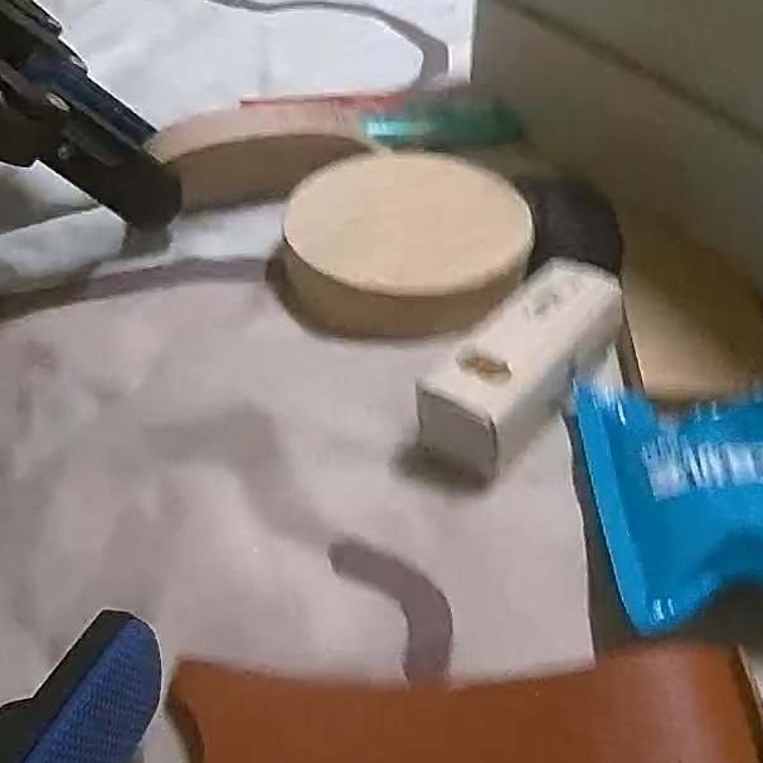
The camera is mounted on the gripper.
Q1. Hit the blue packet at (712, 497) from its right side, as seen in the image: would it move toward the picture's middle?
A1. yes

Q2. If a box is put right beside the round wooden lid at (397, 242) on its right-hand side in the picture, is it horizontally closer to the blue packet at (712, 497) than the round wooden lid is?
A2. yes

